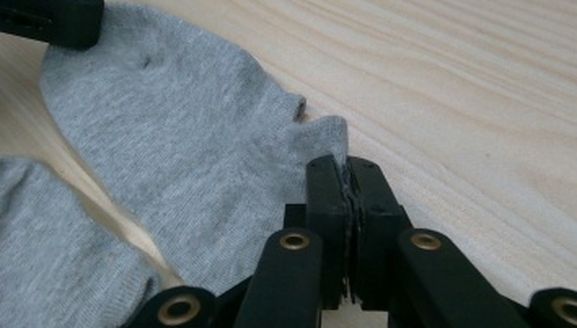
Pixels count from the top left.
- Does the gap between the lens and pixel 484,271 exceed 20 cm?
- no
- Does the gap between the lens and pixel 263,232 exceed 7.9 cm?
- yes
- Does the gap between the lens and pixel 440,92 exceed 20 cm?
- no
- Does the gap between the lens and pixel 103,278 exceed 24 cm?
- no
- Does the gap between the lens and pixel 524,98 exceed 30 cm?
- no
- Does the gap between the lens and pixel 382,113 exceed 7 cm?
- yes
